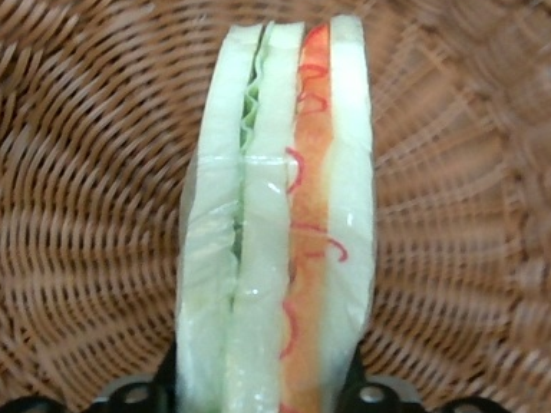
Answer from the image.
How far is the sandwich at pixel (277,293) from me, looking through this camera? No need to be exact. Tell me briefly.
Answer:
Looks like 130 millimeters.
Compared to the spot at pixel (205,354), how much farther from the lens is the spot at pixel (138,291)? No need to be exact. Tell me briefly.
Answer:
Looks like 109 millimeters.
How far back from the lens is the spot at pixel (10,7)? No need to be exact. Tell me briefly.
Answer:
Around 196 millimeters.
is the spot at pixel (343,148) further away than 300 millimeters from cam
Answer:
No.
Is the gap between the camera and the spot at pixel (30,79) smaller than 90 millimeters?
Answer:
No.
